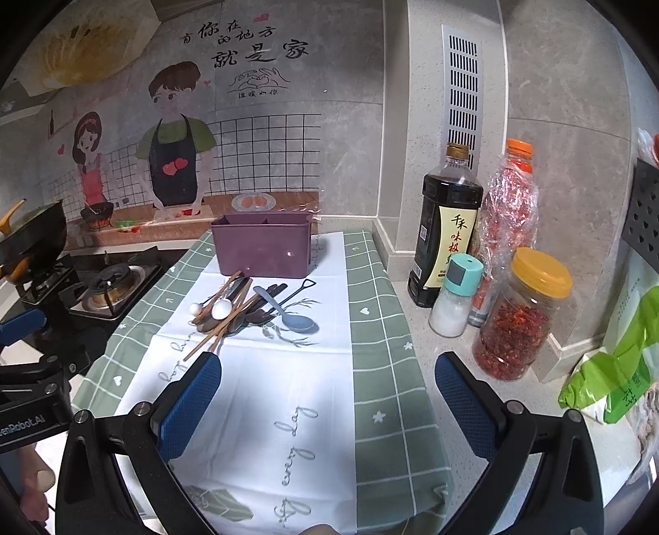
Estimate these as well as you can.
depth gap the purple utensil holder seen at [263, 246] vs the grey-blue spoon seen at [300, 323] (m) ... 0.079
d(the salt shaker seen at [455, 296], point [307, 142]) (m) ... 0.461
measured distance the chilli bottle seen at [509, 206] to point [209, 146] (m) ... 0.640
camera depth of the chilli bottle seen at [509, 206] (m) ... 0.259
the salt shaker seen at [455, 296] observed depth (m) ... 0.317
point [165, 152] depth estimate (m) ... 0.515
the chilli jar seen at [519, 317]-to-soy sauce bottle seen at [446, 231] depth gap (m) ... 0.098
